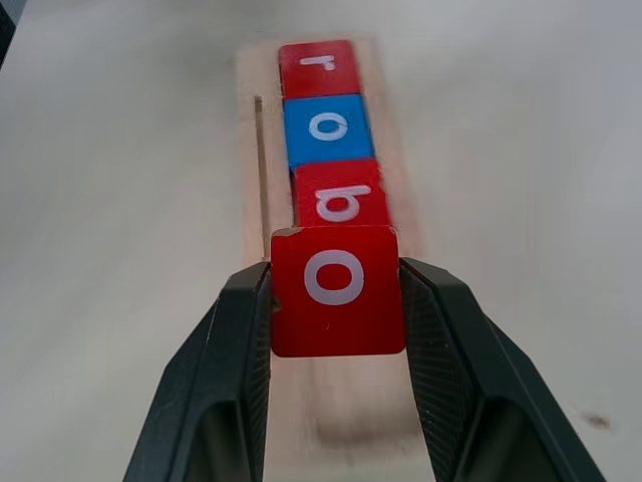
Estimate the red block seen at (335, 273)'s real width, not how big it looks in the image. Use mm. 30 mm
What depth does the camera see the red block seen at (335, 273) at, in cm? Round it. 9 cm
